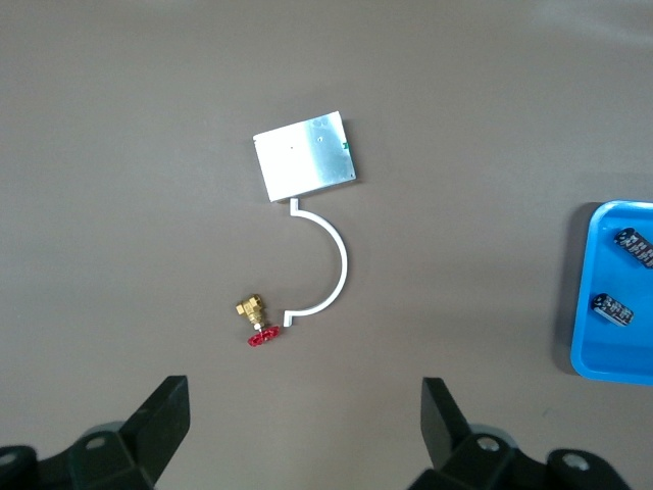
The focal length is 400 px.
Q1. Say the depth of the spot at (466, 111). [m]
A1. approx. 0.582 m

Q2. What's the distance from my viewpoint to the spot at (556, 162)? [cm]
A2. approx. 57.9 cm

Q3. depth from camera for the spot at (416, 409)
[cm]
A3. approx. 63.1 cm

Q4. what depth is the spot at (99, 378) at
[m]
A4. approx. 0.668 m

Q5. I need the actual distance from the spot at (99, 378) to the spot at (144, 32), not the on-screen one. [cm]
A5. approx. 56.9 cm

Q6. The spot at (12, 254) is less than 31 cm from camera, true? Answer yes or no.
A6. no

